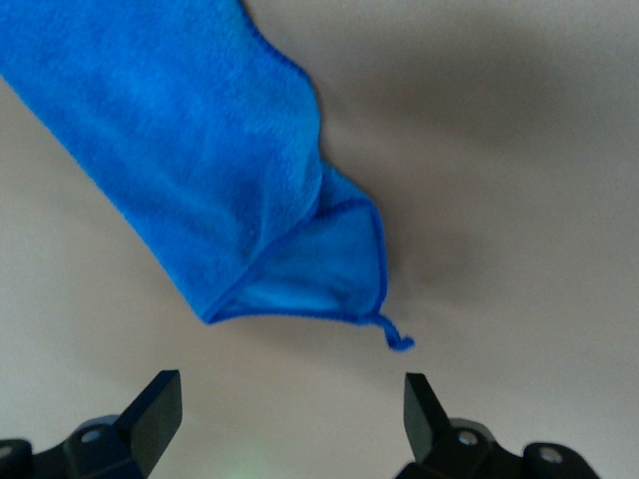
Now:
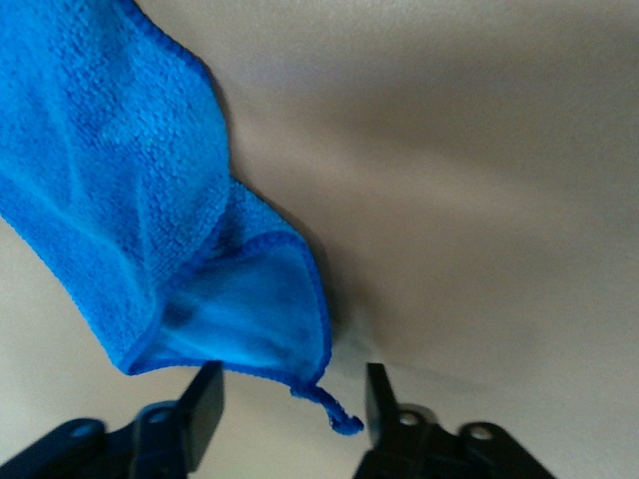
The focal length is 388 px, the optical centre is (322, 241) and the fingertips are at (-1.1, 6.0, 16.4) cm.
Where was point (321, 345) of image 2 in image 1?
[378, 287]
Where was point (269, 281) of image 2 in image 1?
[338, 238]
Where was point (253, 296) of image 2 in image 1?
[323, 251]
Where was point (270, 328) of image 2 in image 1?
[333, 277]
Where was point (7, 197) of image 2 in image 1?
[115, 176]
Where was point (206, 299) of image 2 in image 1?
[281, 257]
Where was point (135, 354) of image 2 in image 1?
[221, 304]
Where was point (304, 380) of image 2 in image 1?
[361, 315]
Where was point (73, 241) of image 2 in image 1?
[170, 212]
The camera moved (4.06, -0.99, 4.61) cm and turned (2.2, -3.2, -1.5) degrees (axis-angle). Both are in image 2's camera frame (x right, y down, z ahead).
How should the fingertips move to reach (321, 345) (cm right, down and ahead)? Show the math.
In image 1: (378, 287)
Lens distortion: small
Corrected for the turn = (378, 287) rotated by (-2.2, 3.2, 1.5) degrees = (399, 304)
Parallax in x = 399 - 321 = 78 px
Pixels from centre = 399 - 322 = 77 px
Depth = (focal length * move right - pixels from centre * move ahead) / parallax = (388 * 4.06 - 77 * 4.61) / 78 = (1575.28 - 354.97) / 78 = 1220.31 / 78 = 15.6 cm
Right of the camera = (x - centre x) * depth / focal length = (321 - 322) * 15.6 / 388 = 0.0 cm
Down from the camera = (y - centre y) * depth / focal length = (345 - 241) * 15.6 / 388 = 4.2 cm
From the fingertips = (right, down, depth) - fingertips = (0.0, 4.2, 15.6) - (-1.1, 6.0, 16.4) = (1.1, -1.8, -0.8) cm
Between the fingers? no
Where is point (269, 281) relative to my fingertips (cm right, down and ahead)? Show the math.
In image 1: (338, 238)
Lens distortion: small
Corrected for the turn = (338, 238) rotated by (-2.2, 3.2, 1.5) degrees = (360, 254)
Parallax in x = 360 - 269 = 91 px
Pixels from centre = 360 - 322 = 38 px
Depth = (focal length * move right - pixels from centre * move ahead) / parallax = (388 * 4.06 - 38 * 4.61) / 91 = (1575.28 - 175.18) / 91 = 1400.1 / 91 = 15.4 cm
Right of the camera = (x - centre x) * depth / focal length = (269 - 322) * 15.4 / 388 = -2.1 cm
Down from the camera = (y - centre y) * depth / focal length = (281 - 241) * 15.4 / 388 = 1.6 cm
From the fingertips = (right, down, depth) - fingertips = (-2.1, 1.6, 15.4) - (-1.1, 6.0, 16.4) = (-1.0, -4.4, -1.0) cm
Between the fingers? no
